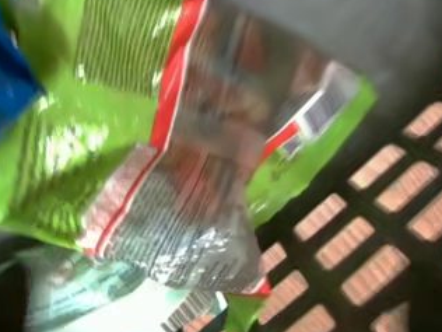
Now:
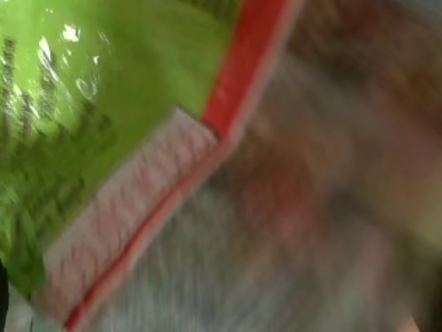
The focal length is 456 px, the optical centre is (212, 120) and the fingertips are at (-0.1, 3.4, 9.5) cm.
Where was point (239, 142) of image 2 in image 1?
[168, 149]
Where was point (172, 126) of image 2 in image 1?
[136, 150]
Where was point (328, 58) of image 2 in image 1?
[199, 105]
